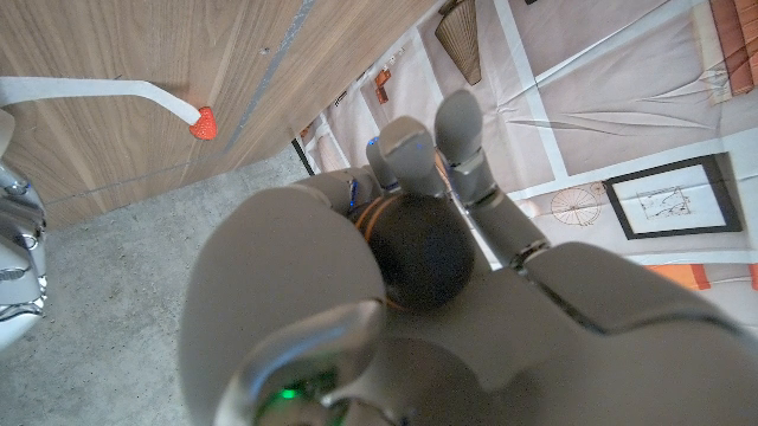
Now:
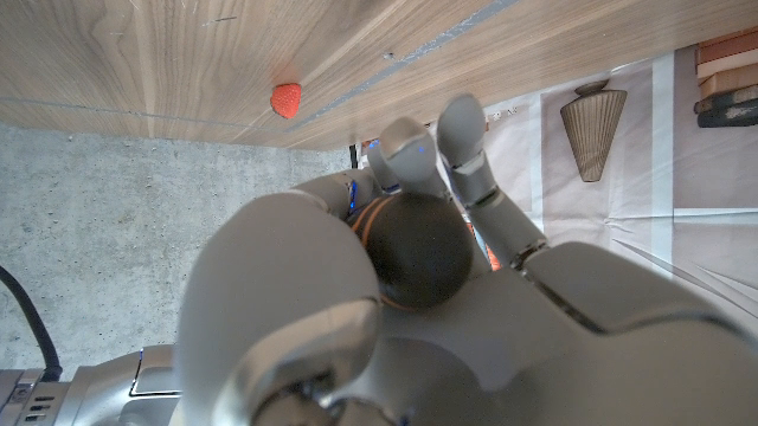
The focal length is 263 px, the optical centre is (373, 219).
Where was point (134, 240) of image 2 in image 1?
[131, 308]
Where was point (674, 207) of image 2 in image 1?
[534, 76]
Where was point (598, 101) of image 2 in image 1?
[457, 13]
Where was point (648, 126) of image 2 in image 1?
[496, 19]
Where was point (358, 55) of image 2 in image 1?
[240, 61]
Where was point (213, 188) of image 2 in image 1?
[183, 233]
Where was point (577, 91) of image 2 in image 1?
[440, 12]
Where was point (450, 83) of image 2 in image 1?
[335, 50]
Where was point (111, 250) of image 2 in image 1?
[114, 324]
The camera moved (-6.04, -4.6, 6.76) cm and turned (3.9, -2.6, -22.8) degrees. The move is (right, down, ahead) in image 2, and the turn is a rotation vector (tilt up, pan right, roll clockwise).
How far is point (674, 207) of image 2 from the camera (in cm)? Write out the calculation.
In image 1: (534, 76)
Lens distortion: small, but non-square pixels can throw off triangulation
Estimated depth ~ 33.3 cm
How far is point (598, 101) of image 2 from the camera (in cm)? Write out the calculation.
In image 1: (457, 13)
Lens distortion: small, but non-square pixels can throw off triangulation
Estimated depth ~ 38.4 cm
